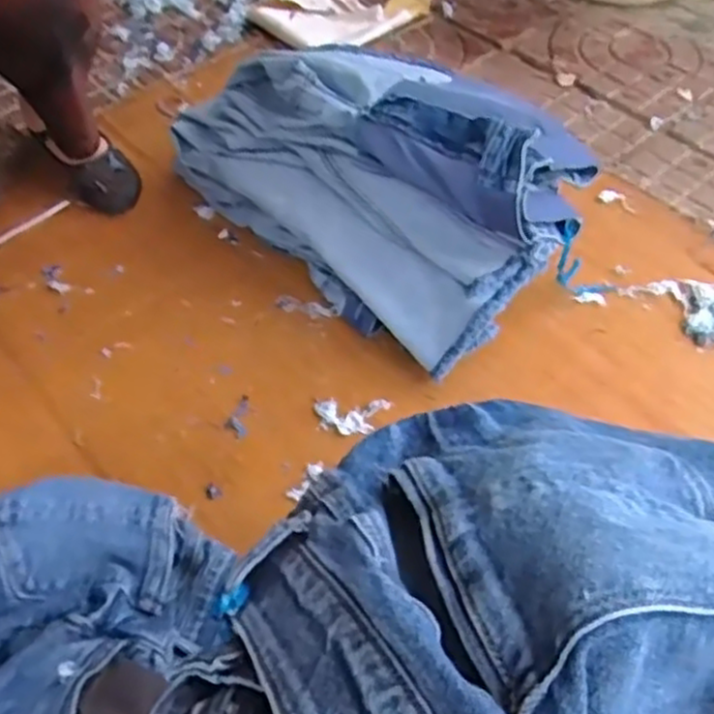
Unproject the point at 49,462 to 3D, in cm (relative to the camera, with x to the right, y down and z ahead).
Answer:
(-32.3, 11.1, 77.8)

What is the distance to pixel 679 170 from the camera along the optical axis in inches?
42.28

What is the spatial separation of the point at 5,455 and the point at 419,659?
671mm

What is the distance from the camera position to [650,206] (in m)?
1.005

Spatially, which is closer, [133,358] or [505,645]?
[505,645]

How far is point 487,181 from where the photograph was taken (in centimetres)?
73.6

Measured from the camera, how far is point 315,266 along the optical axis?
90.1 cm

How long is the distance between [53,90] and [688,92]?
0.964 metres

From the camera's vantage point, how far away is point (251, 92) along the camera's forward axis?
921 mm

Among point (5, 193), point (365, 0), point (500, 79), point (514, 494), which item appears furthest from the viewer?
point (365, 0)

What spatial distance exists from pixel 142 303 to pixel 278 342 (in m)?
0.192

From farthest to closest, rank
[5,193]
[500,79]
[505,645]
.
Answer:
[500,79] → [5,193] → [505,645]

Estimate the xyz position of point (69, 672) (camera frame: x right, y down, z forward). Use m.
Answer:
(-0.214, 0.235, 0.550)

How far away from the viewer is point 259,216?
0.947m

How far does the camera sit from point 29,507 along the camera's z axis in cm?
63.4

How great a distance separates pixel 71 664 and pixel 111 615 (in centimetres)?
5.2

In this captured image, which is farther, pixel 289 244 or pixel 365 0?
pixel 365 0

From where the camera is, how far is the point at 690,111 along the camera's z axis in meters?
1.166

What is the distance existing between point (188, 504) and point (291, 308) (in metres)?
0.280

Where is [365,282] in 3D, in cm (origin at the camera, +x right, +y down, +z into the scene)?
(0.9, -8.5, 84.8)

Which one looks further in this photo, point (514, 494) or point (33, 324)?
point (33, 324)

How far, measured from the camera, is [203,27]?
1405 mm

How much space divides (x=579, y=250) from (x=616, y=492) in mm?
701
